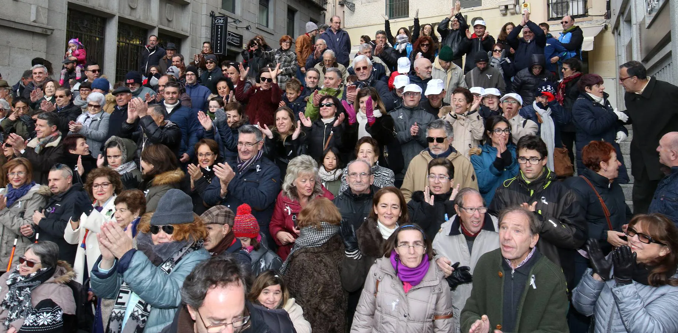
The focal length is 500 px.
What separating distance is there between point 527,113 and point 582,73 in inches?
87.7

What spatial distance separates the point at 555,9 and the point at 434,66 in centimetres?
1230

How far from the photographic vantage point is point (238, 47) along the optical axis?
20.2 meters

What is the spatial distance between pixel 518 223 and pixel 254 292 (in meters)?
1.95

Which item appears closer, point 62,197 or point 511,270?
point 511,270

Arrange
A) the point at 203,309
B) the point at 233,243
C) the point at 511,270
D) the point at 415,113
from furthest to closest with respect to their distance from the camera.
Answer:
the point at 415,113, the point at 233,243, the point at 511,270, the point at 203,309

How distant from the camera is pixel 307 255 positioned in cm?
426

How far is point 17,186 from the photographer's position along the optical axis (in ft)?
20.3

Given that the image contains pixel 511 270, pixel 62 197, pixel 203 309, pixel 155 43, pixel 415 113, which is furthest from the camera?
pixel 155 43

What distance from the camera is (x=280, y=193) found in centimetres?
554

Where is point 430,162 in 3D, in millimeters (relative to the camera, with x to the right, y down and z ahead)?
(949, -40, 5199)

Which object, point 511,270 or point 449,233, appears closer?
point 511,270

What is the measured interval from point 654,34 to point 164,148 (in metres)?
8.61

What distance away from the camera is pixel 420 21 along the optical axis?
893 inches

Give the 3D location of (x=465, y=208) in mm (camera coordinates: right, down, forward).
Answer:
(1073, 360, 4258)

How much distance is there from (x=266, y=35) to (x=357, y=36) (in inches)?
178

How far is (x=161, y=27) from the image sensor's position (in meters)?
17.8

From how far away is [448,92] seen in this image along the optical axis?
30.8ft

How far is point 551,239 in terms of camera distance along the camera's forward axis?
166 inches

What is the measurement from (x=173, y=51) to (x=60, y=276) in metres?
10.3

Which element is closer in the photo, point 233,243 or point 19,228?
point 233,243

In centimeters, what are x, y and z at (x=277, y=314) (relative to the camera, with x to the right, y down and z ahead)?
(-33, 81, 274)

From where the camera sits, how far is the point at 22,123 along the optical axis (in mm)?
9133
